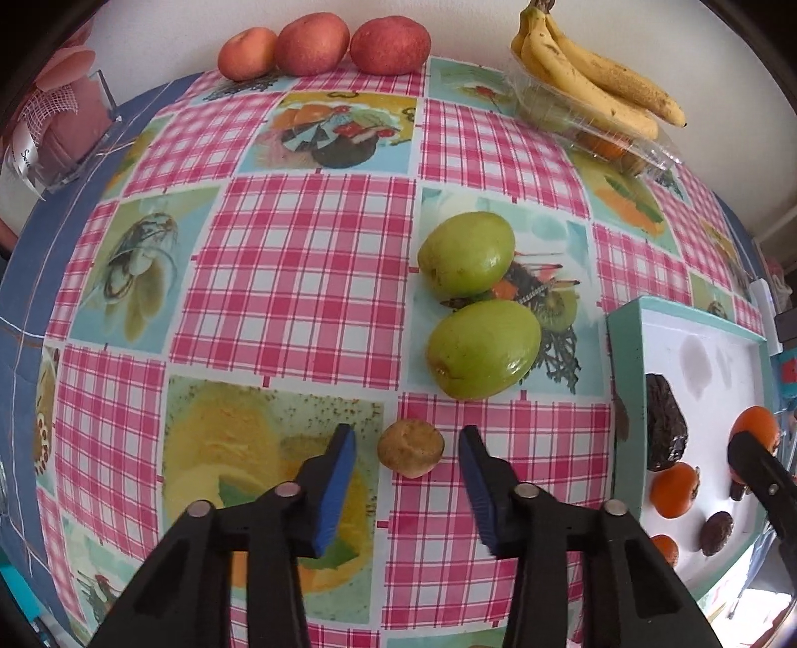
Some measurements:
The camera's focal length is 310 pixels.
**If the centre marker had to be moved to sit on the dark brown fruit at (662, 404), should the marker go left or right?
Options: right | left**
right

**If the small brown round fruit at (411, 446) and the dark brown fruit at (662, 404) traded places in a tray, with the small brown round fruit at (411, 446) moving to where the dark brown fruit at (662, 404) is, which way in the image would the small brown round fruit at (411, 446) move, left or right?
Options: left | right**
right

